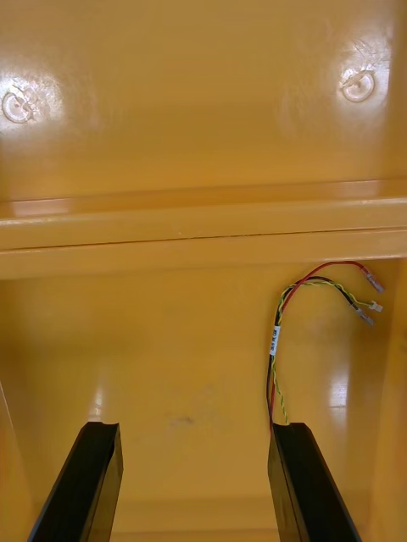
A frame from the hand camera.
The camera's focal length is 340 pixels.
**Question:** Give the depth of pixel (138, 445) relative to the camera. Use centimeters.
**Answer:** 27.7

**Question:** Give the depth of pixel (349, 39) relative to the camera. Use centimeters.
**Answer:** 19.2

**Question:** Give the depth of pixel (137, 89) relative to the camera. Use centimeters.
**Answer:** 20.0

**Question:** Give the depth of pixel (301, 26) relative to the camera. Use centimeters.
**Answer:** 19.0

